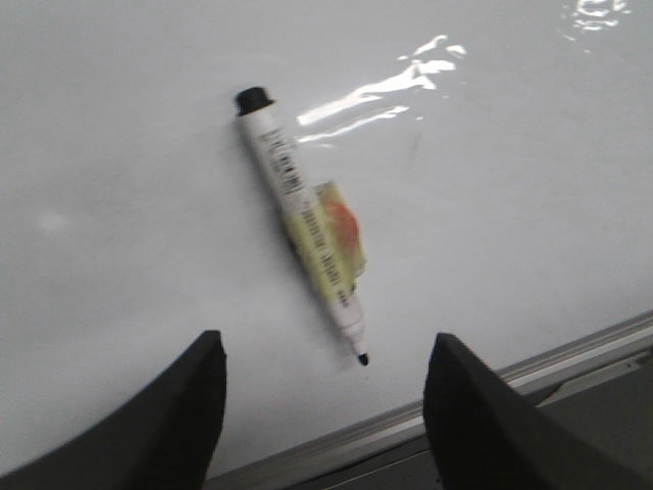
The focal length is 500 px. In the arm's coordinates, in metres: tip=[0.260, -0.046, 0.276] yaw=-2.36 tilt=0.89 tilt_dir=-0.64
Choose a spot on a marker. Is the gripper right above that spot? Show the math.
Marker: at (300, 206)
Going straight down, the gripper lands at: (372, 451)
Error right in the picture ~ -0.018 m
Error up in the picture ~ 0.073 m
Picture right, in the arm's axes = (cos(yaw), sin(yaw)) = (cos(-2.36), sin(-2.36)) = (-0.710, -0.704)
Picture up, in the arm's axes = (-sin(yaw), cos(yaw)) = (0.704, -0.710)
Move = error right * picture right + error up * picture up = -0.018 * (-0.710, -0.704) + 0.073 * (0.704, -0.710) = (0.064, -0.039) m
New position = tip + move = (0.260, -0.046) + (0.064, -0.039) = (0.324, -0.085) m
Distance to move = sqrt(0.064**2 + (-0.039)**2) = 0.075 m
Lined up (within 0.02 m)? 0.075 >= 0.02, so no
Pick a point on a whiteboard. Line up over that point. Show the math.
Whiteboard: at (480, 130)
Going straight down, the gripper lands at: (372, 451)
Error right in the picture ~ 0.058 m
Error up in the picture ~ 0.119 m
Picture right, in the arm's axes = (cos(yaw), sin(yaw)) = (cos(-2.36), sin(-2.36)) = (-0.710, -0.704)
Picture up, in the arm's axes = (-sin(yaw), cos(yaw)) = (0.704, -0.710)
Move = error right * picture right + error up * picture up = 0.058 * (-0.710, -0.704) + 0.119 * (0.704, -0.710) = (0.043, -0.125) m
New position = tip + move = (0.260, -0.046) + (0.043, -0.125) = (0.303, -0.171) m
Distance to move = sqrt(0.043**2 + (-0.125)**2) = 0.132 m
Lined up before the move (within 0.02 m)? 0.132 >= 0.02, so no
